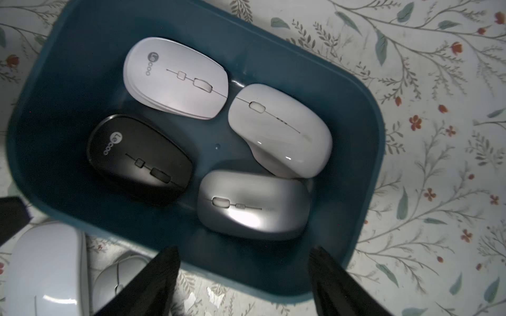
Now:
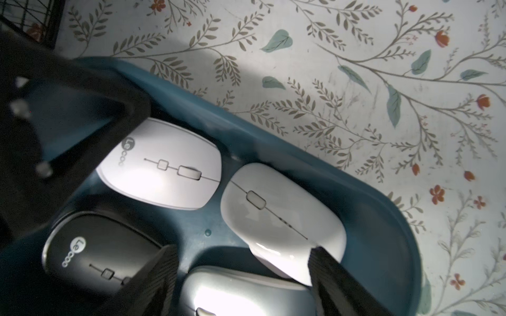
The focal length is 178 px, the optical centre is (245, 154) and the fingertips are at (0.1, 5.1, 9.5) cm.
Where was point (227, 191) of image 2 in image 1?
[233, 105]
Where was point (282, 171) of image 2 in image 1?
[276, 87]
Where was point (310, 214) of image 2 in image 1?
[303, 117]
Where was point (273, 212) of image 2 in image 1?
[272, 114]
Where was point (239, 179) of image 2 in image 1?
[242, 95]
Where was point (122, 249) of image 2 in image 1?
[151, 146]
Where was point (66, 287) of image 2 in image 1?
[106, 176]
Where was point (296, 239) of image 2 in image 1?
[291, 133]
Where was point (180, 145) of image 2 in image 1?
[194, 62]
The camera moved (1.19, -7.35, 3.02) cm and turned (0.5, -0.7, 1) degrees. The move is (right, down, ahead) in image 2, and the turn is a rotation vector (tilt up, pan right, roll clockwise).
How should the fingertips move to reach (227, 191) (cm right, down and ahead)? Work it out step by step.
Same point in image 1: (233, 105)
Lens distortion: small
Without the rotation = (233, 105) rotated by (-0.5, 0.7, -1) degrees = (234, 107)
Parallax in y = 107 − 191 = -84 px
Pixels from centre = 107 − 154 = -47 px
Depth = (focal length × move down − pixels from centre × move ahead) ÷ parallax = (178 × (-7.35) − (-47) × 3.02) ÷ (-84) = (-1308.3 − (-141.94)) ÷ (-84) = -1166.36 ÷ (-84) = 13.9 cm
Right of the camera ≈ -1.4 cm
Down from the camera ≈ 2.7 cm
Offset = (right, down, depth) − fingertips = (-1.4, 2.7, 13.9) − (0.1, 5.1, 9.5) = (-1.5, -2.4, 4.4) cm
Between the fingers? no
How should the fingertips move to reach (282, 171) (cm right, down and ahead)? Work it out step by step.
Same point in image 1: (276, 87)
Lens distortion: small, but non-square pixels can throw off triangulation
Depth by eye ≈ 14.8 cm
Right of the camera = (x − centre x) × depth ÷ focal length = (282 − 245) × 14.8 ÷ 178 = 3.1 cm
Down from the camera = (y − centre y) × depth ÷ focal length = (171 − 154) × 14.8 ÷ 178 = 1.4 cm
Offset = (right, down, depth) − fingertips = (3.1, 1.4, 14.8) − (0.1, 5.1, 9.5) = (3.0, -3.7, 5.3) cm
Between the fingers? no
